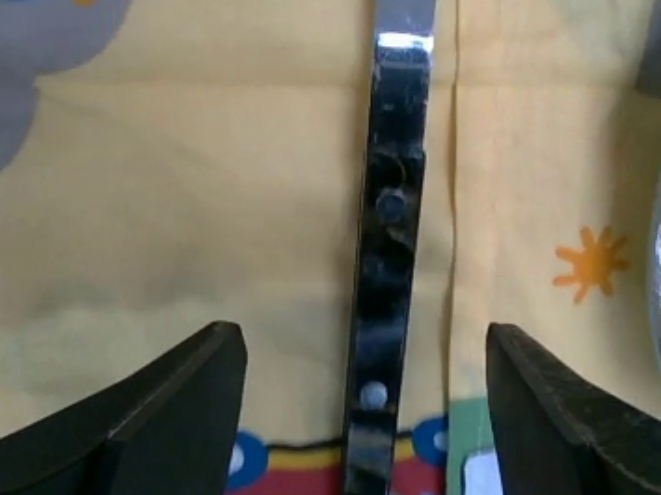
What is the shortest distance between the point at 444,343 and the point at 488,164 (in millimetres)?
44

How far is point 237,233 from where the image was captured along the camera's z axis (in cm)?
15.9

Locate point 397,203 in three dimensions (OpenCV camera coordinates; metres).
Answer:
(0.014, -0.009, 0.149)

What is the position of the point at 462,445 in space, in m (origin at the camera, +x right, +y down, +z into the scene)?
(0.033, 0.050, 0.181)

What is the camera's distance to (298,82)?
148mm

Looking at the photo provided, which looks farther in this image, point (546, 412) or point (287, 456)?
point (287, 456)

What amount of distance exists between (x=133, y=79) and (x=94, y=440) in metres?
0.081

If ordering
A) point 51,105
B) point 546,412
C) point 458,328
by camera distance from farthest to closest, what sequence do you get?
point 458,328 → point 51,105 → point 546,412

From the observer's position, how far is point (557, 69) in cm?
14.9

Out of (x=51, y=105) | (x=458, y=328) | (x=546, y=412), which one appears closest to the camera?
(x=546, y=412)

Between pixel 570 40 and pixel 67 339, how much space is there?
126 mm

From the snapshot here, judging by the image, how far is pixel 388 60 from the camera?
0.142 m

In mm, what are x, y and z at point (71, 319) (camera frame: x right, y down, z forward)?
(-56, 16, 164)

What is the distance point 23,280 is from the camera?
0.160 metres

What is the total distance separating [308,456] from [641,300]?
0.293 feet

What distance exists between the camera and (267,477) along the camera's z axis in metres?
0.181

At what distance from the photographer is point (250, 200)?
15.6cm

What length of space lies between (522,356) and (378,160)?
0.165 feet

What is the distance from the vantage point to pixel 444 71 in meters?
0.149

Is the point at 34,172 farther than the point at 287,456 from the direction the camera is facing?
No

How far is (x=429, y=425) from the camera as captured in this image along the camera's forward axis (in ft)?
0.586

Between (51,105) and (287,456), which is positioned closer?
(51,105)

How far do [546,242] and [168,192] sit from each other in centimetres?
8.3
